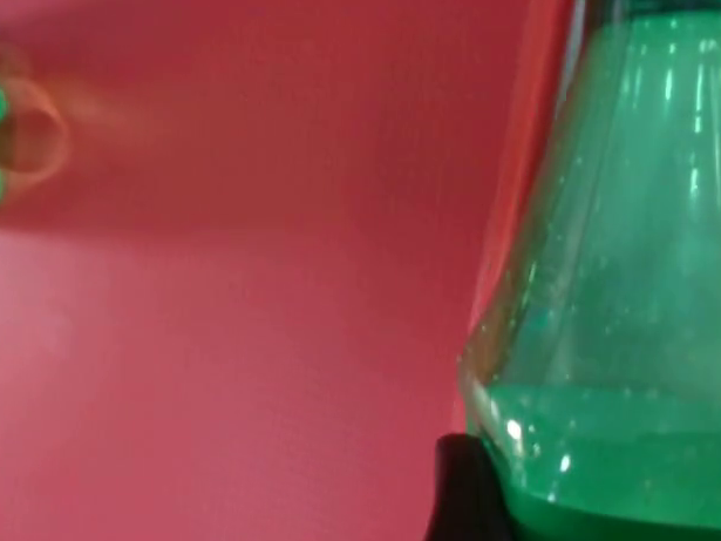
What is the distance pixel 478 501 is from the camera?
91 mm

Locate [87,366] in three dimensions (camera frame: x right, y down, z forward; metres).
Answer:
(-0.082, 0.029, 0.214)

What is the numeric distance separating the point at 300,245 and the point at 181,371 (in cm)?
5.3

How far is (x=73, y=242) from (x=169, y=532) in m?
0.09

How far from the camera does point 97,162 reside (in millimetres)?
205

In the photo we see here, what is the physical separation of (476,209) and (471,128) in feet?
0.06

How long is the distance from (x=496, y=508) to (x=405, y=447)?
81 mm

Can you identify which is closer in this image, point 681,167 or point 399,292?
point 681,167

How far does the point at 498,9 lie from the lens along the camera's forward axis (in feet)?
0.50

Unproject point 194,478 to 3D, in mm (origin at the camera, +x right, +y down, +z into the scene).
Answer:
(-47, 58, 199)

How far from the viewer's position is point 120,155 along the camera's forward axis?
0.20m

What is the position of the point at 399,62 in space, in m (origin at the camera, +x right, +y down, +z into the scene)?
(0.009, -0.047, 0.164)

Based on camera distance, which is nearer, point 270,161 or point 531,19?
point 531,19

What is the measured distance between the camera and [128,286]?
0.671 ft

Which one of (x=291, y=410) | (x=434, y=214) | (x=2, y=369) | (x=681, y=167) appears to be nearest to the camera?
(x=681, y=167)

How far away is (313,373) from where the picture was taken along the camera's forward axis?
7.07 inches

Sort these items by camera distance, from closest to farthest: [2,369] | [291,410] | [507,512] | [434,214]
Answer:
[507,512], [434,214], [291,410], [2,369]

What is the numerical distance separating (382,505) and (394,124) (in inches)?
3.57

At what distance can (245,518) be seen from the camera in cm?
19.2

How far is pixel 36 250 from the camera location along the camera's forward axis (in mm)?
218

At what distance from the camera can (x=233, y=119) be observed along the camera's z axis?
0.606 ft

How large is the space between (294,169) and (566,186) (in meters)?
0.07

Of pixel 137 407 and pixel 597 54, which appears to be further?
pixel 137 407
